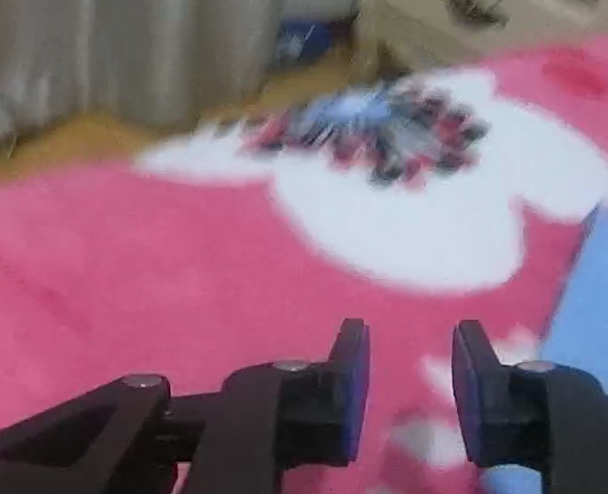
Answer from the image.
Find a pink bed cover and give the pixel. column 43, row 301
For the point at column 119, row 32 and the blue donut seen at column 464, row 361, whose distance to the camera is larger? I don't see a blue donut.
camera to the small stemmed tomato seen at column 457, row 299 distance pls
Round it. This image doesn't seem to have a small stemmed tomato in it.
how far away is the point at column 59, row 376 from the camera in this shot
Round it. 7 inches.
